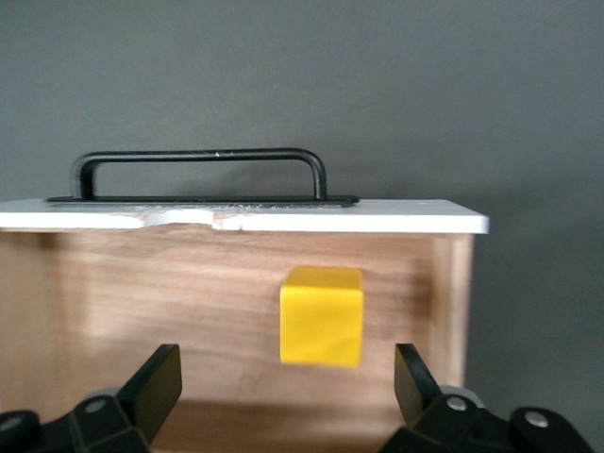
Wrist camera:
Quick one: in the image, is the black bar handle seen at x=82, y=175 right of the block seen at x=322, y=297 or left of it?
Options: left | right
left

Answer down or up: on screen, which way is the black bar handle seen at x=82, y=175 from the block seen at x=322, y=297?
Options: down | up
up

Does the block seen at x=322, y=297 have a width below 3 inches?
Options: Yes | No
Yes

